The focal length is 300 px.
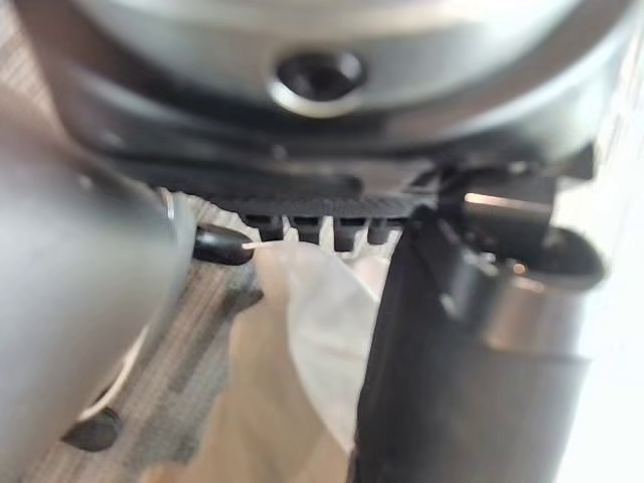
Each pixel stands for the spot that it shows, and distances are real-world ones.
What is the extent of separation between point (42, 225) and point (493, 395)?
0.126 metres

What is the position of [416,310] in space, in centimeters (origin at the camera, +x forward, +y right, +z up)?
(4.9, 1.3, -0.9)

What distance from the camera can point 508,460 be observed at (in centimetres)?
4.5

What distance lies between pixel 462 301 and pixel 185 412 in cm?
62.1

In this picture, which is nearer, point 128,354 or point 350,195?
point 350,195

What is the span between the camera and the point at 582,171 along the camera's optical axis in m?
0.049

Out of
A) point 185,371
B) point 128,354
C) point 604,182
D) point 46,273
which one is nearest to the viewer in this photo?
point 46,273

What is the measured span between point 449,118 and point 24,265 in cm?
11.9

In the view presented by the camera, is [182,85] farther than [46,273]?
No

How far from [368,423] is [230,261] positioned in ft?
1.529

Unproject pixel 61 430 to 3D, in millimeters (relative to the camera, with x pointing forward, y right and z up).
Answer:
(116, -110, -70)

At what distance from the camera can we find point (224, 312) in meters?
0.537

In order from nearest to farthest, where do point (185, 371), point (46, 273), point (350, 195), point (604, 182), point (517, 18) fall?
point (517, 18) → point (350, 195) → point (46, 273) → point (185, 371) → point (604, 182)

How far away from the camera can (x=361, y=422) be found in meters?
0.061

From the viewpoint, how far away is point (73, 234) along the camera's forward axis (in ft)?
0.325

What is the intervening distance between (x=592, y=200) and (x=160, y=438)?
3.607 ft

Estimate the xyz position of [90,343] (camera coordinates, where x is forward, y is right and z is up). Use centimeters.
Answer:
(11.1, -9.3, -3.3)

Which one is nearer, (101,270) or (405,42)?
(405,42)

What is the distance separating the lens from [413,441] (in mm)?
49

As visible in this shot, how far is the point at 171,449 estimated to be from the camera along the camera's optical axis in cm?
52.1

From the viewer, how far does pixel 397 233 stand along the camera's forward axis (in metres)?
0.120

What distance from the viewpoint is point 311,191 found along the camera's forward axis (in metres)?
0.063
